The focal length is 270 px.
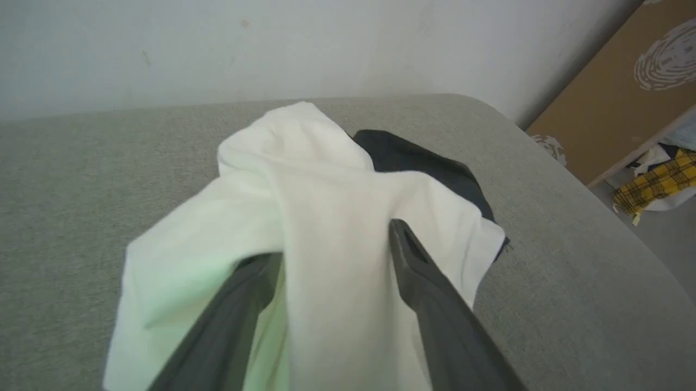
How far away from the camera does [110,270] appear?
14.6 centimetres

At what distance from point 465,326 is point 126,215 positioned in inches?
8.01

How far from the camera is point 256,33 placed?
366 mm

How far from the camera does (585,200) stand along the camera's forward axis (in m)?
0.352

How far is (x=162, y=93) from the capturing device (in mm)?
374

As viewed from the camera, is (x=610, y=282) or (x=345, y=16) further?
(x=345, y=16)

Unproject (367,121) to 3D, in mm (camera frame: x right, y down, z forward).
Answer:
(25, -103, 319)

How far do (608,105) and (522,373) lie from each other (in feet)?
2.781

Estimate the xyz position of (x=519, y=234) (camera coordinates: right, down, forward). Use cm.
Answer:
(16.8, 2.7, 25.7)

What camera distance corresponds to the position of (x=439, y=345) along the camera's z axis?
6.2 centimetres

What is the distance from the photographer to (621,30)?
0.608 metres

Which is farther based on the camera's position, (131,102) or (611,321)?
(131,102)

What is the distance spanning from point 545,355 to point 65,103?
0.592 m

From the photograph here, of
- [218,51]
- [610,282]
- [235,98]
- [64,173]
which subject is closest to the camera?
[64,173]

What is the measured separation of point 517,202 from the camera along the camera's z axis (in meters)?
0.292

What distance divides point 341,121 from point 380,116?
61 mm

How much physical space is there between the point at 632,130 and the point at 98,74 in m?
1.097

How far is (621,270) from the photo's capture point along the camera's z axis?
0.279m

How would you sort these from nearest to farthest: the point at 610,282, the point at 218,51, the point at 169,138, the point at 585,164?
the point at 169,138, the point at 610,282, the point at 218,51, the point at 585,164

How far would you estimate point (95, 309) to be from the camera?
0.435 ft

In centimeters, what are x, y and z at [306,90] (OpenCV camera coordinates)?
(-7.2, -20.6, 46.9)

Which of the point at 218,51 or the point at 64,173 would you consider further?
the point at 218,51

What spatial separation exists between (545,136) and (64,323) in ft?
3.533
